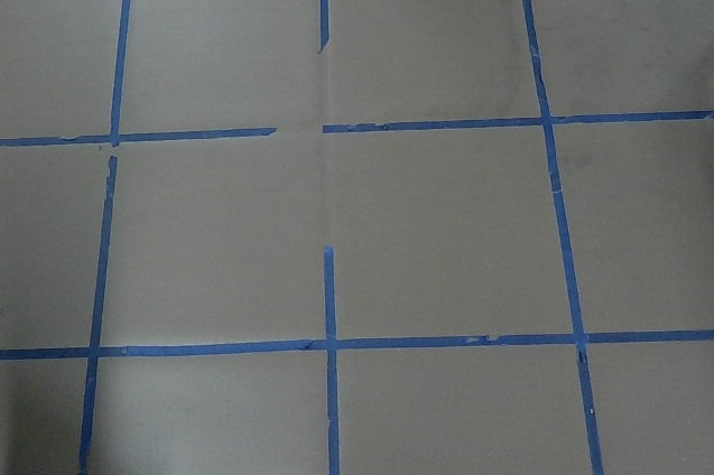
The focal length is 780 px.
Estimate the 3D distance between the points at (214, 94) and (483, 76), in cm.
31.1
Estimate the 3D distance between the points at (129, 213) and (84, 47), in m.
0.23
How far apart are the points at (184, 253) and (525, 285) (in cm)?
35.6
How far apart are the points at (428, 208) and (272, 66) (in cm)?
24.7
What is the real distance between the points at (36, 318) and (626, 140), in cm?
65.9
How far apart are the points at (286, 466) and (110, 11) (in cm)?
56.5
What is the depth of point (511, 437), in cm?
74.1
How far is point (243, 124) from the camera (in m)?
0.89
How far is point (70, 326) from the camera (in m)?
0.81
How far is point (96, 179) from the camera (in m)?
0.87
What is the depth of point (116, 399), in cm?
77.4
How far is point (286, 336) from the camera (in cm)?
79.3
